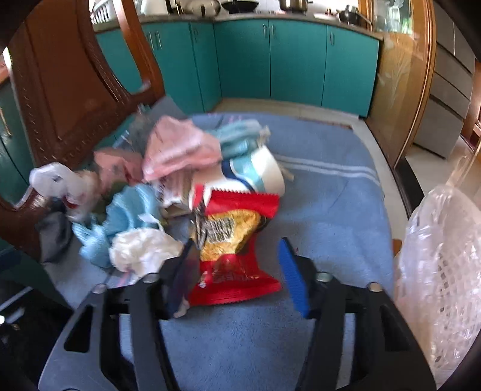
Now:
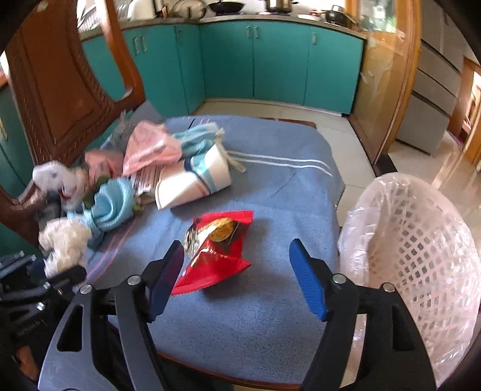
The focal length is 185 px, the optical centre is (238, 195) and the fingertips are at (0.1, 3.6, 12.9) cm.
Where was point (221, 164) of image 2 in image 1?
[275, 170]
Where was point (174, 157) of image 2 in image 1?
[213, 160]
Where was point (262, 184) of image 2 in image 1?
[315, 195]
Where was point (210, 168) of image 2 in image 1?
[263, 175]
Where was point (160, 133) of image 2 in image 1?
[194, 130]
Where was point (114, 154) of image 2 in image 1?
[131, 154]
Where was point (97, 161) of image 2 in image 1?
[111, 162]
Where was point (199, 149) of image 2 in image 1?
[240, 150]
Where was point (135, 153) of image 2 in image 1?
[159, 153]
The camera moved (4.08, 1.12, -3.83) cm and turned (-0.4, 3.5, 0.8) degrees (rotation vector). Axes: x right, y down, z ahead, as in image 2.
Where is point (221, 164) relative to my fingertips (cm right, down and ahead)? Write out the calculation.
Same point in image 1: (275, 170)
Lens distortion: small
With the camera's turn undone = (275, 170) rotated by (0.4, -3.5, -0.8) degrees = (263, 169)
Parallax in x = 263 - 221 = 42 px
Pixels from centre = 263 - 238 = 25 px
Depth = (focal length * move right - pixels from centre * move ahead) / parallax = (185 * 4.08 - 25 * (-3.83)) / 42 = (754.8 - (-95.75)) / 42 = 850.55 / 42 = 20.3 cm
Right of the camera = (x - centre x) * depth / focal length = (221 - 238) * 20.3 / 185 = -1.9 cm
Down from the camera = (y - centre y) * depth / focal length = (164 - 195) * 20.3 / 185 = -3.4 cm
From the fingertips = (right, down, depth) - fingertips = (-1.9, -3.4, 20.3) - (0.1, 3.6, 12.9) = (-2.0, -7.0, 7.4) cm
Between the fingers? no
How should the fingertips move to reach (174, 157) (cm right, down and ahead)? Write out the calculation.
Same point in image 1: (213, 160)
Lens distortion: too large to triangulate
Estimated depth: about 21.3 cm
Right of the camera: about -7.7 cm
Down from the camera: about -4.6 cm
From the fingertips = (right, down, depth) - fingertips = (-7.7, -4.6, 21.3) - (0.1, 3.6, 12.9) = (-7.8, -8.2, 8.4) cm
Between the fingers? no
